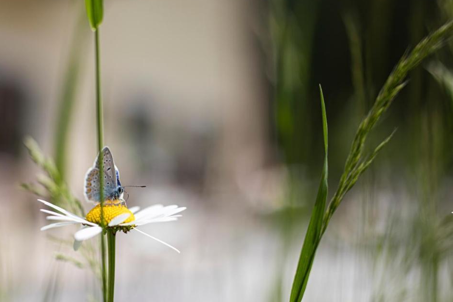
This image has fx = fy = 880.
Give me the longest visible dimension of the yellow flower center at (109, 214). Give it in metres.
It's about 0.014 m long.
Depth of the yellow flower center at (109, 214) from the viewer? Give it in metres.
The camera is 0.265 m from the yellow flower center at (109, 214).
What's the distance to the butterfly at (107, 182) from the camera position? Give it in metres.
Its depth is about 0.285 m.
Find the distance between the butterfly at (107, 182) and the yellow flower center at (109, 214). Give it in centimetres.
roughly 2.1 cm
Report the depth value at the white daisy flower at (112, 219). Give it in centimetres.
Somewhere near 25.8 cm.
